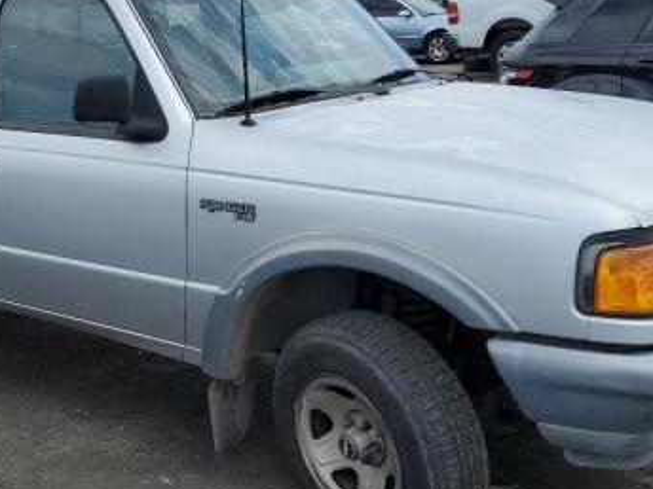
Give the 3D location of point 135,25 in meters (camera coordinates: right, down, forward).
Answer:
(-0.67, -0.77, 3.35)

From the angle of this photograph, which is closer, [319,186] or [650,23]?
[319,186]

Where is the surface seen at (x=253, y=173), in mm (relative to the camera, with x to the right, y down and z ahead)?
(-231, -224, 3044)

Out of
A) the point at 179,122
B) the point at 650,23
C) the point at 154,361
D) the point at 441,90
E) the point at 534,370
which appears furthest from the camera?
the point at 650,23

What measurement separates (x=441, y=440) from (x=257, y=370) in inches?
40.9

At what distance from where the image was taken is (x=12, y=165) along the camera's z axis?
12.0 ft

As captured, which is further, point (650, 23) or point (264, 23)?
point (650, 23)

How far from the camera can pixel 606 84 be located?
655cm

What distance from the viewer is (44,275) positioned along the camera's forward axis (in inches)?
145

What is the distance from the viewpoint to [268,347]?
11.1 feet

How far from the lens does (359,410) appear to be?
3020mm

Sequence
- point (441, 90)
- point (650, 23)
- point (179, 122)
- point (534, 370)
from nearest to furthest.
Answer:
point (534, 370) < point (179, 122) < point (441, 90) < point (650, 23)

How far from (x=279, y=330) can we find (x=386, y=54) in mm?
1373

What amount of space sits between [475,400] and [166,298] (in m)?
1.10

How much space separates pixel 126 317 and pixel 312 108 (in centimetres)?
101

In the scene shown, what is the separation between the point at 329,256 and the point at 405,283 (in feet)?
0.84

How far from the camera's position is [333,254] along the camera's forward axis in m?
2.85

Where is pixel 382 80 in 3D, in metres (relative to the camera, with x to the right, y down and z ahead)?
(0.22, -0.65, 3.88)

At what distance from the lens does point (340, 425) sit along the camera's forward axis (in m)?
3.08

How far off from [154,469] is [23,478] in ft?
1.66

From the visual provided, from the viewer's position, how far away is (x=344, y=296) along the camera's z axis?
3245mm

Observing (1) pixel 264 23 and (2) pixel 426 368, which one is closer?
(2) pixel 426 368

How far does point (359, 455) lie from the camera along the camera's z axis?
3011 mm
